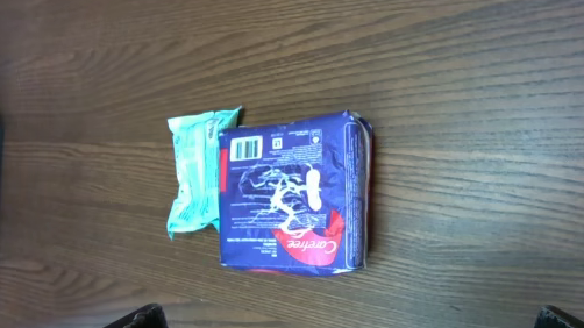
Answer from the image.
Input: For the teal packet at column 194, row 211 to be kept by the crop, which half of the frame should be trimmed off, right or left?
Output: Right
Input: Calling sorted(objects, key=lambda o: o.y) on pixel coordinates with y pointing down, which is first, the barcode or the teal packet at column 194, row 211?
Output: The barcode
